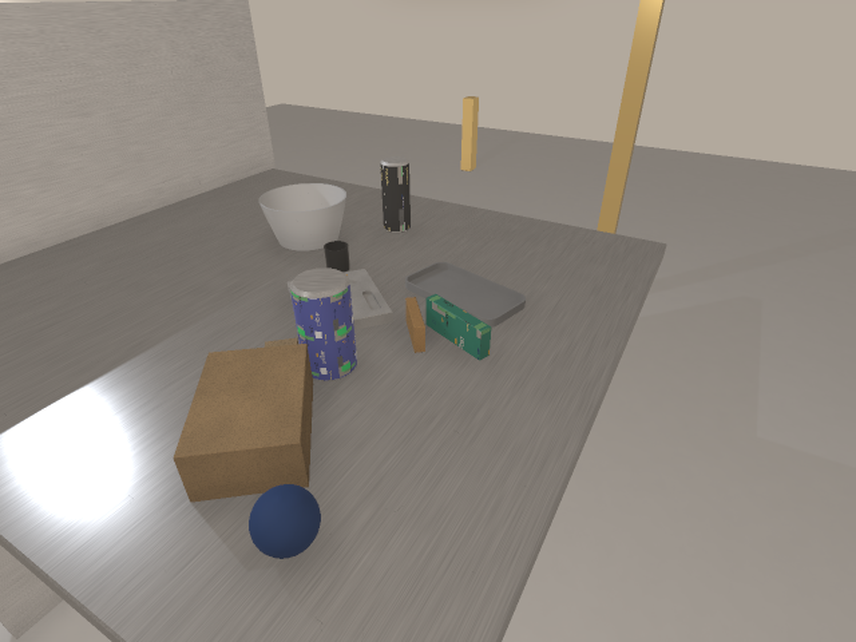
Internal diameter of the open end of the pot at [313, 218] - 150 mm
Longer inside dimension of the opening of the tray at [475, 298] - 174 mm
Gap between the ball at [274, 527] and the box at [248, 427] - 26 mm
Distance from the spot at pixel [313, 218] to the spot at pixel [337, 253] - 96 mm
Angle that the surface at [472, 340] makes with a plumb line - 0 deg
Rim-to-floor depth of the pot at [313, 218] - 78 mm
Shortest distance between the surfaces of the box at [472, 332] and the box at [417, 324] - 12 mm
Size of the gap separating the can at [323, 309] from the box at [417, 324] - 74 mm
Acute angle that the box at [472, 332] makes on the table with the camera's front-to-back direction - 39 deg
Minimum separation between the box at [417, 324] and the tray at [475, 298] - 54 mm
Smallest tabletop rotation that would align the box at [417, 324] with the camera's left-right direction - 80 deg
